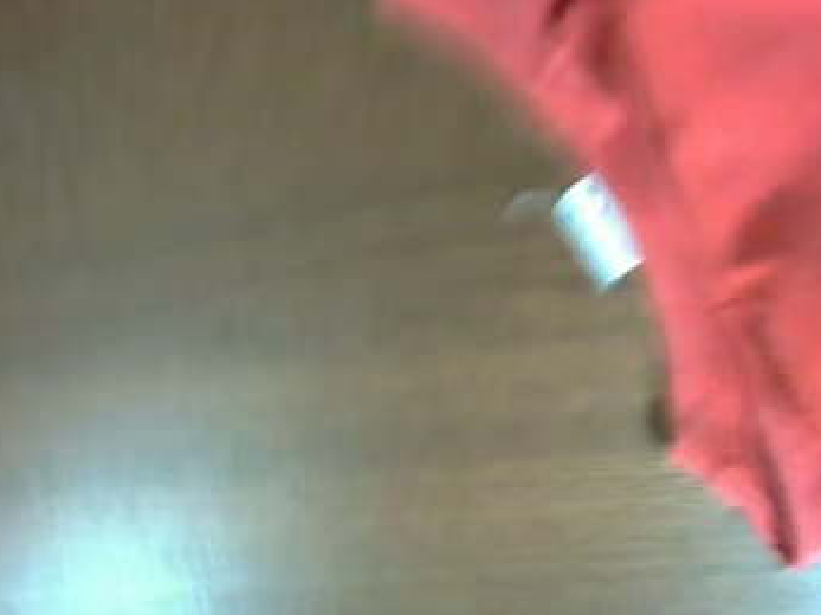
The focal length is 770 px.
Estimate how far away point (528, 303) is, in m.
0.253
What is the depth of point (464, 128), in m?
0.233
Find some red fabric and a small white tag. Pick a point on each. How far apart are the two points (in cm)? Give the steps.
Red fabric: at (772, 114), depth ~ 19.5 cm
Small white tag: at (587, 216), depth ~ 23.9 cm
Offset across the image ~ 4.3 cm
Depth offset = 23.9 - 19.5 = 4.4 cm
Distance = sqrt(offset across the image**2 + depth offset**2) = sqrt(4.3**2 + 4.4**2) = 6.2 cm
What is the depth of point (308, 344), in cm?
26.7
